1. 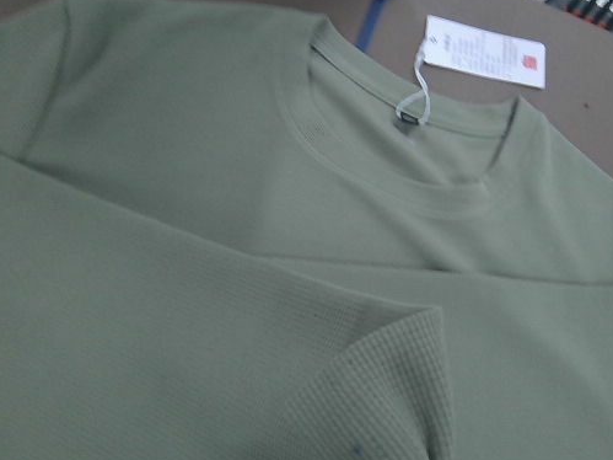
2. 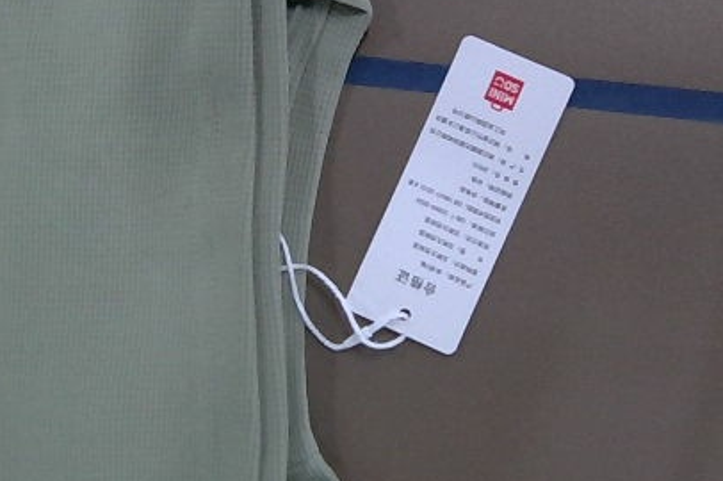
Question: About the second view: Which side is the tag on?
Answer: Right

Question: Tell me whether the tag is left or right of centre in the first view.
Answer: Right

